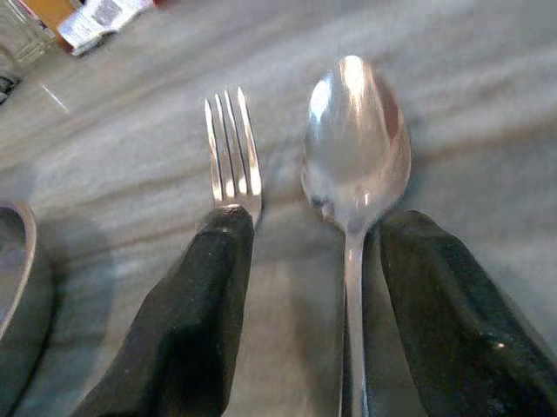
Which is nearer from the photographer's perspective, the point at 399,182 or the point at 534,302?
the point at 534,302

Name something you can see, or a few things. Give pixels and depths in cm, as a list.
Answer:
- spoon [352,156]: 12.5 cm

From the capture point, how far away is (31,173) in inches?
10.39

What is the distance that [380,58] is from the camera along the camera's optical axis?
0.166 meters

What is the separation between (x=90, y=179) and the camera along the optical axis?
0.216 m

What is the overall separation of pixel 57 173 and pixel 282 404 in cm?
22.8

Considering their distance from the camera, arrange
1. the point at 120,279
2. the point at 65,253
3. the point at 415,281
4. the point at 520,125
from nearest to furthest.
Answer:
1. the point at 415,281
2. the point at 520,125
3. the point at 120,279
4. the point at 65,253

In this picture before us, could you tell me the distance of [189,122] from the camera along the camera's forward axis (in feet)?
0.679

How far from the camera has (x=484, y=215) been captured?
0.100 meters

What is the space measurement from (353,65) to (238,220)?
7.6 cm

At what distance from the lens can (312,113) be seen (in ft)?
0.437

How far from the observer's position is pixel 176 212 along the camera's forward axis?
0.160 metres

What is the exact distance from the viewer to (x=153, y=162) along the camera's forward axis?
195 millimetres

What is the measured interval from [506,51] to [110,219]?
0.190 m

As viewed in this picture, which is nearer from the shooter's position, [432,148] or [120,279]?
[432,148]

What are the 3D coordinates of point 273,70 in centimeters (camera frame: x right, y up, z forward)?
(-0.2, 7.5, 20.2)

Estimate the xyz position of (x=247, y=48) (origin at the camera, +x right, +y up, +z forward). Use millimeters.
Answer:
(-20, 104, 238)
